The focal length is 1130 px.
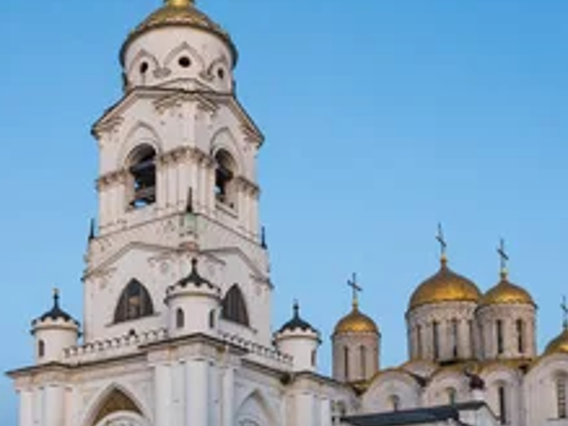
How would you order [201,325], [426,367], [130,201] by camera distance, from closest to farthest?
[201,325] < [130,201] < [426,367]

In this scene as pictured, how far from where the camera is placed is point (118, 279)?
2144 inches

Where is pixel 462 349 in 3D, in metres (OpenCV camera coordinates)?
(11.85, 9.08, 75.69)

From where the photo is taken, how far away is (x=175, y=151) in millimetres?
54375

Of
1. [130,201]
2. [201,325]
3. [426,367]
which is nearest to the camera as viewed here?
[201,325]

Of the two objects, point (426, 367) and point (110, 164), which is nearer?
point (110, 164)

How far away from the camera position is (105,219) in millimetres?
56946

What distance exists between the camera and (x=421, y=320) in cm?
7740

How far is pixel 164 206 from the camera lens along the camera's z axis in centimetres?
5434

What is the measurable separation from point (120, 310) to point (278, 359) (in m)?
8.02

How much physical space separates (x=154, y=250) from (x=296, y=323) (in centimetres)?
843

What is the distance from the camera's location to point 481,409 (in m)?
65.1

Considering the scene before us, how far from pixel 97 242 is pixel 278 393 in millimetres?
11985

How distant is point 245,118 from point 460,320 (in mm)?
25059

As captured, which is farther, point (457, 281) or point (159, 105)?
point (457, 281)

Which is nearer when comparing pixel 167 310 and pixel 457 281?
pixel 167 310

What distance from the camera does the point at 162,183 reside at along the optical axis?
54923mm

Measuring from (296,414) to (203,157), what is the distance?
43.1 ft

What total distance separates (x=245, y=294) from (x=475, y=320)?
25366mm

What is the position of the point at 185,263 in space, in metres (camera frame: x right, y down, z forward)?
(-4.57, 2.35, 51.93)

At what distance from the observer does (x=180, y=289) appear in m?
48.7

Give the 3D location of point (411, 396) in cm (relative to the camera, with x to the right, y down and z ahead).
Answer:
(807, 1170, 7239)

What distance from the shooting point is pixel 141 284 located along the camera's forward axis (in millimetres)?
53589
